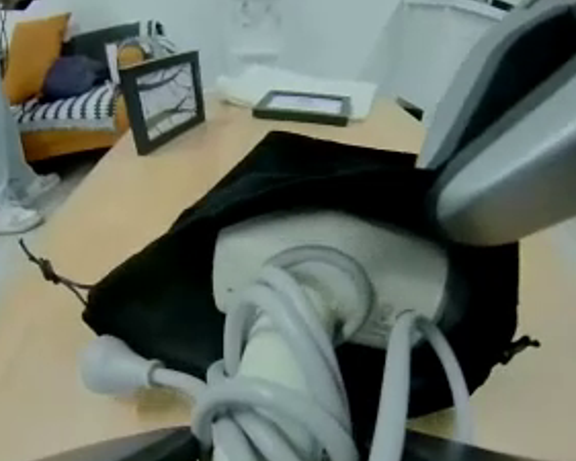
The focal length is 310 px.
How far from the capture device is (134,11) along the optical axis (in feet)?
4.675

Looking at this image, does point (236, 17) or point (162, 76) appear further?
point (236, 17)

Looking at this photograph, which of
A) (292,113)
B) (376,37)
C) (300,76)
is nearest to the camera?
(292,113)

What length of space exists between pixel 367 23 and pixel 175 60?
169.2cm

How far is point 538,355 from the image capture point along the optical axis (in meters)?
0.170

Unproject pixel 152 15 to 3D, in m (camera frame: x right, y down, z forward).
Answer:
(-0.708, -1.202, 1.462)

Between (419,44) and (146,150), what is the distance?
5.679ft

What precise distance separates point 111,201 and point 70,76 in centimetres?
131.1

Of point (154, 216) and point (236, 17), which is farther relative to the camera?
point (236, 17)

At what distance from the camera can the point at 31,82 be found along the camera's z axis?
50.35 inches

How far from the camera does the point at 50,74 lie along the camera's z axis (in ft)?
3.773

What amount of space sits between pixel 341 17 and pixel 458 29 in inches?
24.71

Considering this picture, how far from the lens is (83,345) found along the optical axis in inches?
6.18

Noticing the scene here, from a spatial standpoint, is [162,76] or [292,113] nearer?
[162,76]

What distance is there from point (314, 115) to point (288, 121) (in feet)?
0.138

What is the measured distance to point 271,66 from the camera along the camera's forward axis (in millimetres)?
1440

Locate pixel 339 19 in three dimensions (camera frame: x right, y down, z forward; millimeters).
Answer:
(294, -1194, 1604)

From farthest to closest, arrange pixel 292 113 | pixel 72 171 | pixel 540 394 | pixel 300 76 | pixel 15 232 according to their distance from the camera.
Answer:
pixel 72 171 > pixel 15 232 > pixel 300 76 > pixel 292 113 > pixel 540 394

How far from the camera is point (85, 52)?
4.680 feet

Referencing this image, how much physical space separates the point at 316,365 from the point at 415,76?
1951 millimetres

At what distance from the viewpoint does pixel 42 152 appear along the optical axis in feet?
3.805

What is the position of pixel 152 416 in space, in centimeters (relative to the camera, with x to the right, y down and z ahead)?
(-6.9, 9.3, 12.9)

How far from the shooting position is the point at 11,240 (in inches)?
37.29
